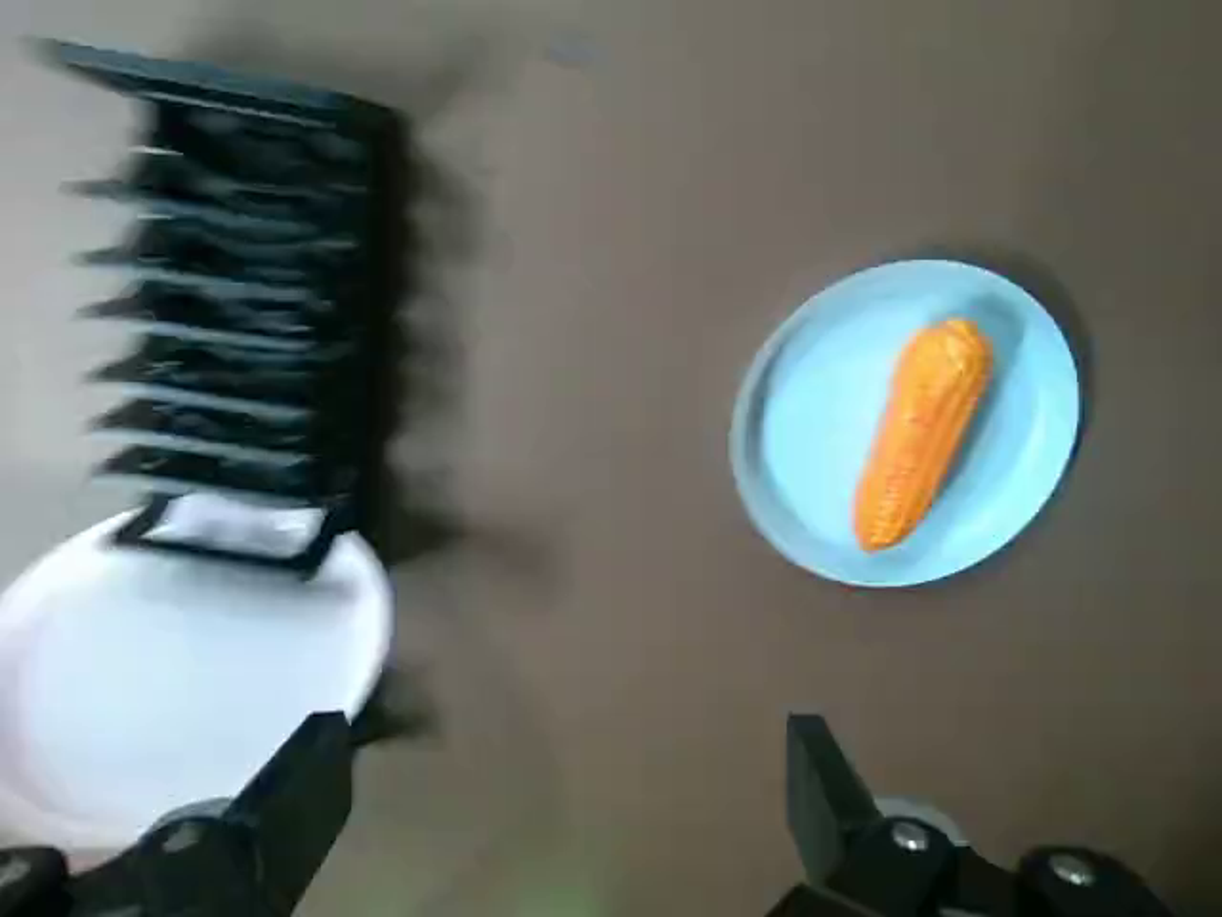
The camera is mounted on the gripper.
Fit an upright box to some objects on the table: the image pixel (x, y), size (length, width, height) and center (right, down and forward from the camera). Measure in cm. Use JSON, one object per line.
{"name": "black dish rack", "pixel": [262, 253], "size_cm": [22.8, 13.4, 7.3], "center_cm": [-18.5, -6.4, 36.8]}

